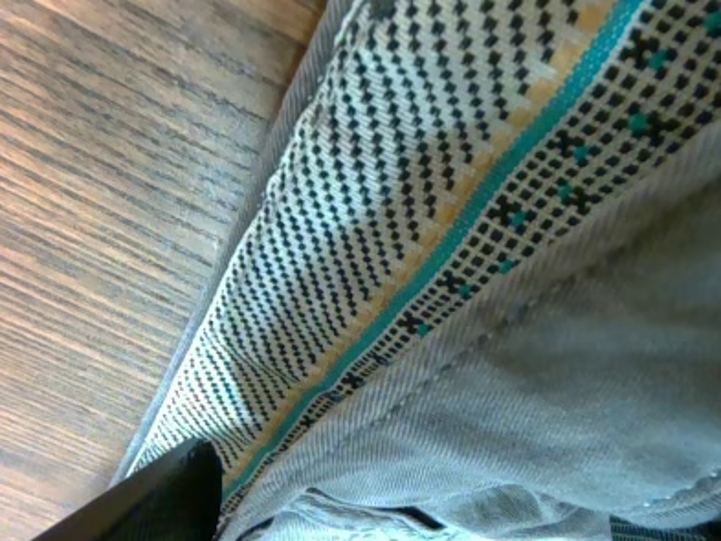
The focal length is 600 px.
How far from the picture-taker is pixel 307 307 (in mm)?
84

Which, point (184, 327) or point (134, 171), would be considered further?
point (184, 327)

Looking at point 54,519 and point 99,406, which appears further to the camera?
point 54,519

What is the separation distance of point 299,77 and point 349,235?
2.0 cm

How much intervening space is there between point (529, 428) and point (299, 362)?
0.035 meters

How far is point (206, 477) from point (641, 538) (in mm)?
65

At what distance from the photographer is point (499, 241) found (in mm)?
67

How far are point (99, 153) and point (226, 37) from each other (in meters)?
0.027

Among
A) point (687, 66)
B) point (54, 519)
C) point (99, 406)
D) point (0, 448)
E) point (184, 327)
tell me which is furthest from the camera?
point (54, 519)

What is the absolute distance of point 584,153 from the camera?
2.27 inches

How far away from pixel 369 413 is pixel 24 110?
6.0cm

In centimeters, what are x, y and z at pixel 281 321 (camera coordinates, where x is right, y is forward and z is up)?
(-1.1, 8.8, -0.7)

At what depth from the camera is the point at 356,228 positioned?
73mm

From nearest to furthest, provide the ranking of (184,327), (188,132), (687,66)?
(687,66) < (188,132) < (184,327)

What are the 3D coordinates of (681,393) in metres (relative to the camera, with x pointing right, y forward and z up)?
(0.039, 0.069, -0.015)

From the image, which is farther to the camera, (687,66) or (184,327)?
(184,327)

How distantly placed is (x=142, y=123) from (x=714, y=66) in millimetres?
63

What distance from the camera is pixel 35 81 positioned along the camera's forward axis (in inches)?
2.94

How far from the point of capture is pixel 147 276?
3.70 inches

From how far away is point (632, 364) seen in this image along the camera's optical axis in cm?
6.9

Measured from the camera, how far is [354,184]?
68mm

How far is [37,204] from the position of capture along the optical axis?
9.0 cm

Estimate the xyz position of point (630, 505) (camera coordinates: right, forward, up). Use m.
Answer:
(0.040, 0.084, -0.035)
